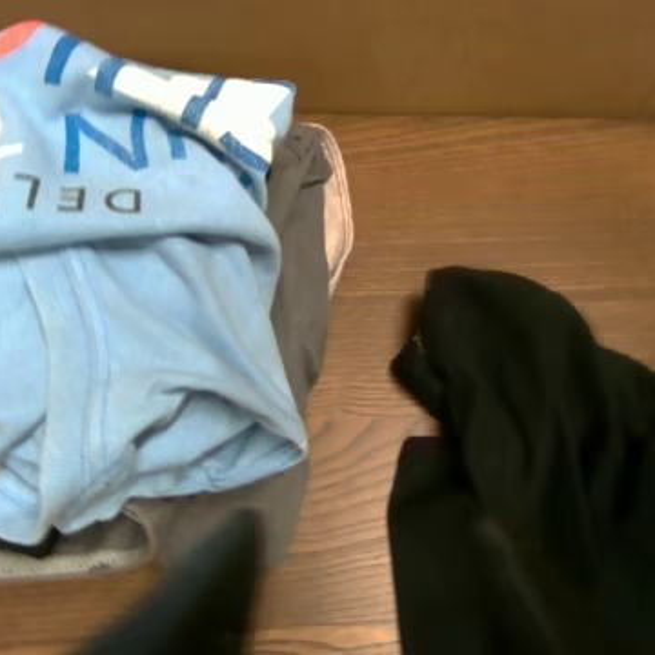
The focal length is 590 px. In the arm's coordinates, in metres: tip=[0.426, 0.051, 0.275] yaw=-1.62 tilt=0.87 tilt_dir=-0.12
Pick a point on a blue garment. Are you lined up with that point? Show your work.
Blue garment: at (33, 242)
Where the gripper would land if it went straight down: (329, 573)
Offset right in the image ≈ -0.111 m
Offset up in the image ≈ 0.103 m
Image right, in the arm's axes = (cos(yaw), sin(yaw)) = (cos(-1.62), sin(-1.62)) = (-0.049, -0.999)
Image up, in the arm's axes = (-sin(yaw), cos(yaw)) = (0.999, -0.049)
Move = offset right * image right + offset up * image up = -0.111 * (-0.049, -0.999) + 0.103 * (0.999, -0.049) = (0.108, 0.106) m
Goal = tip + move = (0.426, 0.051) + (0.108, 0.106) = (0.534, 0.157) m
Length of the move = sqrt(0.108^2 + 0.106^2) = 0.151 m
Lined up (within 0.02 m)? 0.151 >= 0.02, so no
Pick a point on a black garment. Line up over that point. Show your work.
Black garment: at (639, 510)
Where the gripper would land if it went straight down: (329, 573)
Offset right in the image ≈ 0.193 m
Offset up in the image ≈ 0.039 m
Image right, in the arm's axes = (cos(yaw), sin(yaw)) = (cos(-1.62), sin(-1.62)) = (-0.049, -0.999)
Image up, in the arm's axes = (-sin(yaw), cos(yaw)) = (0.999, -0.049)
Move = offset right * image right + offset up * image up = 0.193 * (-0.049, -0.999) + 0.039 * (0.999, -0.049) = (0.030, -0.195) m
Goal = tip + move = (0.426, 0.051) + (0.030, -0.195) = (0.456, -0.144) m
Length of the move = sqrt(0.030^2 + (-0.195)^2) = 0.197 m
Lined up before moving (within 0.02 m)? 0.197 >= 0.02, so no
